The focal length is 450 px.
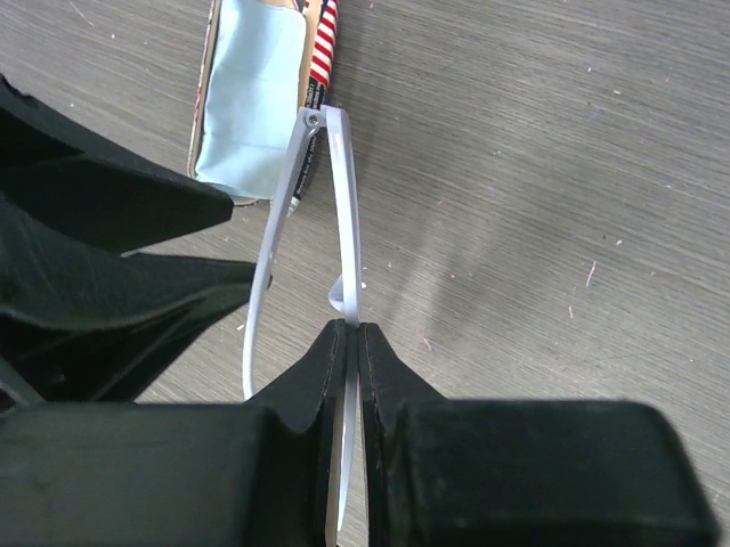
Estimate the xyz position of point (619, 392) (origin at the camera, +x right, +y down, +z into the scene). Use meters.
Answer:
(0.163, 0.071, 0.277)

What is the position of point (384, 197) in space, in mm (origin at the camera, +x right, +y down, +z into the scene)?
(18, -57, 317)

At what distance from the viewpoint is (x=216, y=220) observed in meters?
0.180

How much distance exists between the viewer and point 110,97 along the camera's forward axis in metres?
0.388

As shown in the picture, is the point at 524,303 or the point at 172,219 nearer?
the point at 172,219

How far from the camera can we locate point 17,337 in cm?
8.6

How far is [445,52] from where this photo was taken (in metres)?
0.298

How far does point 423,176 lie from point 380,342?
8.28 inches

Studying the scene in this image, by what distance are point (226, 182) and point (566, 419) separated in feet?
0.987

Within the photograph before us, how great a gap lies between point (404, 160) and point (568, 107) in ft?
0.353

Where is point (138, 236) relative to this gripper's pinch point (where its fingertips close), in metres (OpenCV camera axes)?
(-0.077, -0.033, 0.012)

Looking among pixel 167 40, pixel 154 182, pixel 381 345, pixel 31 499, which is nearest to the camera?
pixel 31 499

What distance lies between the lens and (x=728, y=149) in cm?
25.3

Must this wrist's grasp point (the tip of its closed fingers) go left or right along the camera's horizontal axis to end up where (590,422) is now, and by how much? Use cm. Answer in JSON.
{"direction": "right", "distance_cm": 2.0}

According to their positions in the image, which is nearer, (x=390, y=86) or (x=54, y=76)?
(x=390, y=86)

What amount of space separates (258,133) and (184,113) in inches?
3.47

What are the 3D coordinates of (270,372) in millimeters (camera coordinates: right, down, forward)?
(-69, 74, 354)

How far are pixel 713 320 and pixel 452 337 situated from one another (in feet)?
0.500

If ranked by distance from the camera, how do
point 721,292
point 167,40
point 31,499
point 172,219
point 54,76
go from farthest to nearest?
1. point 54,76
2. point 167,40
3. point 721,292
4. point 172,219
5. point 31,499

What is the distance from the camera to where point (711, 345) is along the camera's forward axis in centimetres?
26.0

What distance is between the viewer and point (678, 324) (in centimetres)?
26.5

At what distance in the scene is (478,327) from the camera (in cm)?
30.2

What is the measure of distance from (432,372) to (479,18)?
238 millimetres

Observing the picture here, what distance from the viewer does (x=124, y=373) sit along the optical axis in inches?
4.84

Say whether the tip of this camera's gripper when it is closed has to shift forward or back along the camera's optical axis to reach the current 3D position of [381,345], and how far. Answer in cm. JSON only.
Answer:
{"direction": "back", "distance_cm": 3.3}

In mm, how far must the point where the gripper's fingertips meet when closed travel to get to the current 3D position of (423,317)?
171

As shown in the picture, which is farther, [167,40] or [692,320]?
[167,40]
